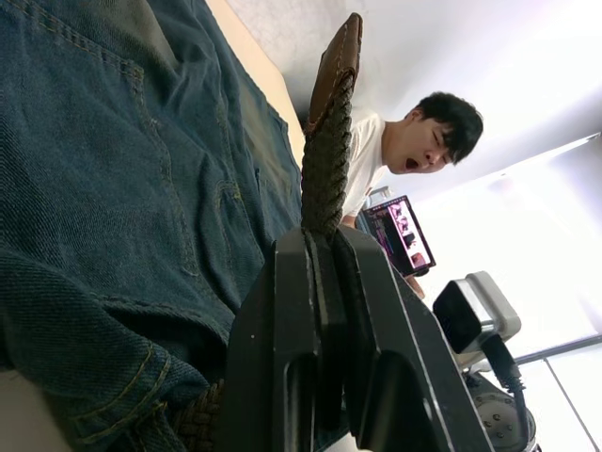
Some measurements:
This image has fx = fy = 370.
I want to know how far the point at (77, 316) is from the camera. In inches, please. Answer in JSON.
Answer: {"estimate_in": 4.2}
I want to know how far the point at (341, 141) is from the camera. In inches, please. Answer in JSON.
Answer: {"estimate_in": 3.4}
I want to know how far the point at (145, 326) is from the camera. In inches, please. Answer in JSON.
Answer: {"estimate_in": 5.9}
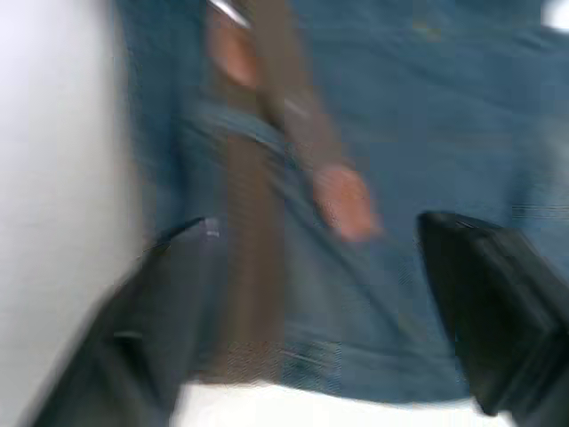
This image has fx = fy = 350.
I want to know how far the point at (516, 244) is from the camera. In inches, please. Answer in JSON.
Answer: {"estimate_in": 2.7}
I want to know how far the point at (534, 254) is from the camera. In inches, please. Answer in JSON.
Answer: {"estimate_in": 2.6}
I want to know how far the point at (501, 406) is from the camera. In inches, please. Answer in JSON.
Answer: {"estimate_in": 2.6}
